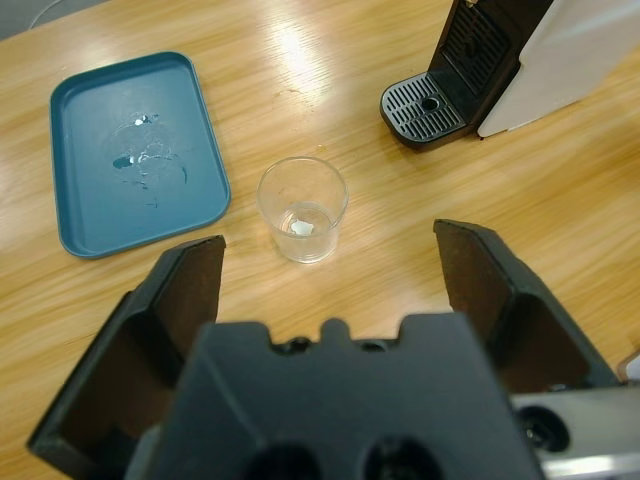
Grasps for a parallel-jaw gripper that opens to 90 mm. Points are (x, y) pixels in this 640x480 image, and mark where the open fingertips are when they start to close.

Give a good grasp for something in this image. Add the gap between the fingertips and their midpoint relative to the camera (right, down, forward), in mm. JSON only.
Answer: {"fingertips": [[251, 213], [354, 206]], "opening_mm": 90, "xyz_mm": [-20, -43, 259]}

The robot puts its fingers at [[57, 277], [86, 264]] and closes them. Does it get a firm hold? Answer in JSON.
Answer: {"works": false, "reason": "misses"}

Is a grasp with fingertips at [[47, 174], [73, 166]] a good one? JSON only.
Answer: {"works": true}

